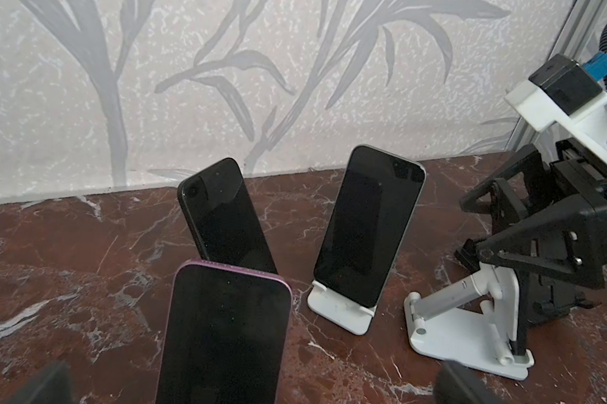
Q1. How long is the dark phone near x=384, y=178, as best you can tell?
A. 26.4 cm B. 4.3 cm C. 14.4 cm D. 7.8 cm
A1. C.

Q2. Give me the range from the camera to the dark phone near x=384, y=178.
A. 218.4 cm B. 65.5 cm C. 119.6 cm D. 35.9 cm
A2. D.

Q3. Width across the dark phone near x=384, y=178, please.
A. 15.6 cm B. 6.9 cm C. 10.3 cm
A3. B.

